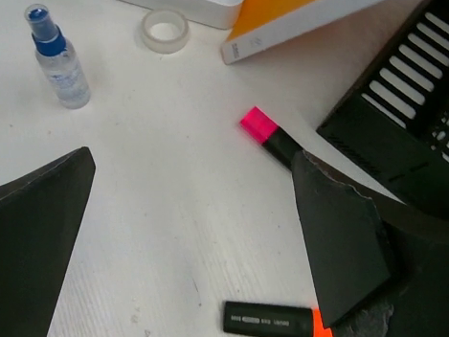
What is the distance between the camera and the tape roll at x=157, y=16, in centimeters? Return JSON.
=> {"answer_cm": 42.2}
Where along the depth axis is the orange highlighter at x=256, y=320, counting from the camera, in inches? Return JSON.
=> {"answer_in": 12.0}
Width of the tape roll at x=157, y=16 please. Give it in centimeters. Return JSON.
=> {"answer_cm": 5.2}
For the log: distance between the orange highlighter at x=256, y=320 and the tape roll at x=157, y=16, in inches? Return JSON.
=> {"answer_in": 12.5}
